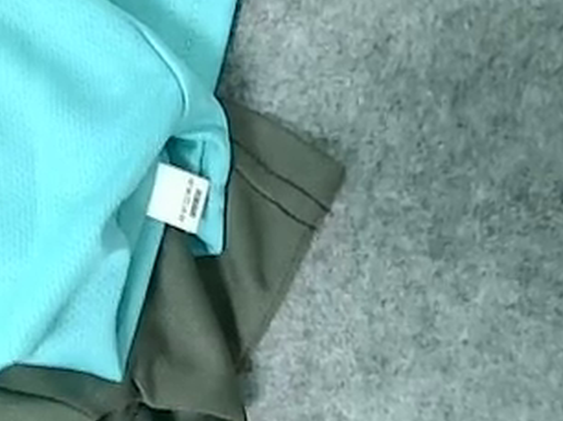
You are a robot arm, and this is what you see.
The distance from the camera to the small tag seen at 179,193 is 19.4cm.
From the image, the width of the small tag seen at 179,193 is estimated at 1.3cm.
